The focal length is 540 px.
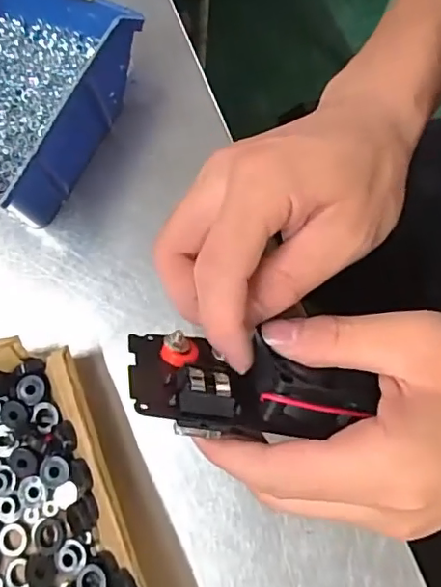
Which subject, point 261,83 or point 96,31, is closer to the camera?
point 96,31

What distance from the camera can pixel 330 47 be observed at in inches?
49.67

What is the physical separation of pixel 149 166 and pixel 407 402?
0.637 ft

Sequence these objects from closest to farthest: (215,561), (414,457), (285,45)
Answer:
(414,457) < (215,561) < (285,45)

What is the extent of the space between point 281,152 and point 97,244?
0.457ft

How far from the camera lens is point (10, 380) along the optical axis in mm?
282

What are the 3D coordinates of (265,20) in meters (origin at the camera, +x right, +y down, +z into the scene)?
(0.102, -0.618, 1.161)

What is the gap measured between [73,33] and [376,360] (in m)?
0.25

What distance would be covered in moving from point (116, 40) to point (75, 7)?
0.170 ft

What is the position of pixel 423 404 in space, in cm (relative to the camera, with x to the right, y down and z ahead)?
(7.0, 3.7, 20.7)

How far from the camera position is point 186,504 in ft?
0.94

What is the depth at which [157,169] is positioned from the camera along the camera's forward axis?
320mm

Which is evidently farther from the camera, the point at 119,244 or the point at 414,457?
the point at 119,244

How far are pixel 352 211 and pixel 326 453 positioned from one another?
0.303 feet

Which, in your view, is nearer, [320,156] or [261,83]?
[320,156]

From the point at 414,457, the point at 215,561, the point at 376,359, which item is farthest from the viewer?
the point at 215,561

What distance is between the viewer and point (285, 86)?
4.288ft

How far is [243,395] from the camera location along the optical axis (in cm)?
22.5

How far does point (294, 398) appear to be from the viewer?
217mm

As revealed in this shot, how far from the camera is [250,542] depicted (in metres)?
0.28

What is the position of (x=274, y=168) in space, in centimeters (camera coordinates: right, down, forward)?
(2.1, -5.0, 21.0)

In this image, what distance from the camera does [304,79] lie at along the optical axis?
4.280 feet

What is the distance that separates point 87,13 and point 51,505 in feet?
0.90
